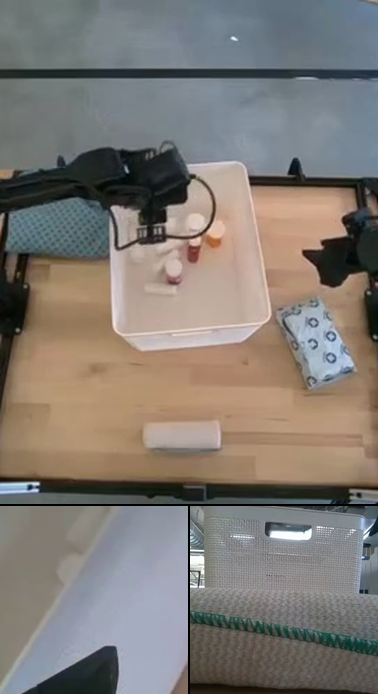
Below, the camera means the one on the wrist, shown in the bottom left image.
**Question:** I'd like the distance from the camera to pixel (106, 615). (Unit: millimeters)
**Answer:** Roughly 220 millimeters.

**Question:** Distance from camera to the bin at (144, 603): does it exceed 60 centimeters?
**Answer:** No.

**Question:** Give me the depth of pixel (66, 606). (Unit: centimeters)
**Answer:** Roughly 19.2 centimeters.

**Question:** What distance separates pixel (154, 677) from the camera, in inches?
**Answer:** Roughly 11.8 inches.

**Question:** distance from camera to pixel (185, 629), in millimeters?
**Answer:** Roughly 312 millimeters.

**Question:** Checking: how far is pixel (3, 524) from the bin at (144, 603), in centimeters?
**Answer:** Roughly 29.9 centimeters.

